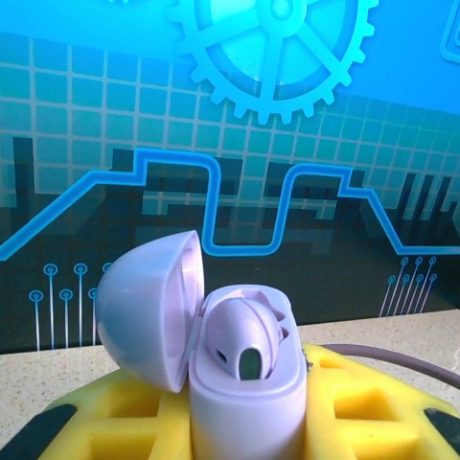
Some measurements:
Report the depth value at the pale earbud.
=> 6.3 cm
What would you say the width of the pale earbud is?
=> 1.4 cm
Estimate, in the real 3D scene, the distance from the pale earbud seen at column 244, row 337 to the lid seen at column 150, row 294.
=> 1.7 cm
